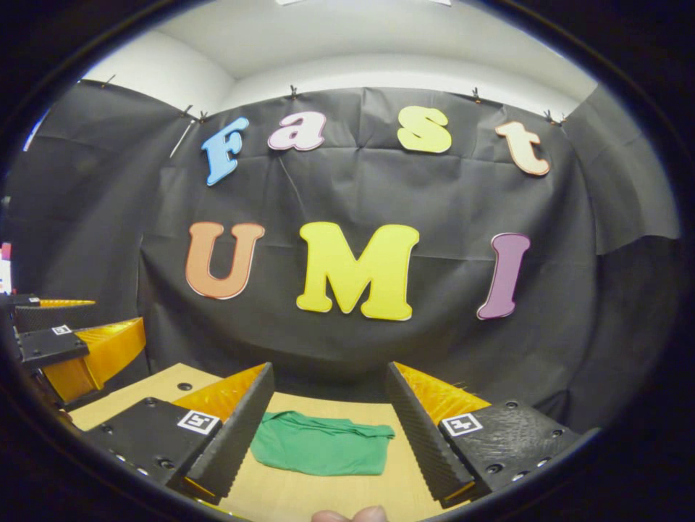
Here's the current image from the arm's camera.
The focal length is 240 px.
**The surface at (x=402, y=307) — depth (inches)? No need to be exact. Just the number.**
25

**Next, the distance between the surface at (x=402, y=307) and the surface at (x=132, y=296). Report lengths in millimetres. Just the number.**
992

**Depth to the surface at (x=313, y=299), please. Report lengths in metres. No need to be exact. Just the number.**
0.68

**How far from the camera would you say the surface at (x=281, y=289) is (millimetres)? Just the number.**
691

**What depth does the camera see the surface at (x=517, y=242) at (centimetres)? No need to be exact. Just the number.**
60

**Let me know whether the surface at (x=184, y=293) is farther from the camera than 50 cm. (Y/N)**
Y

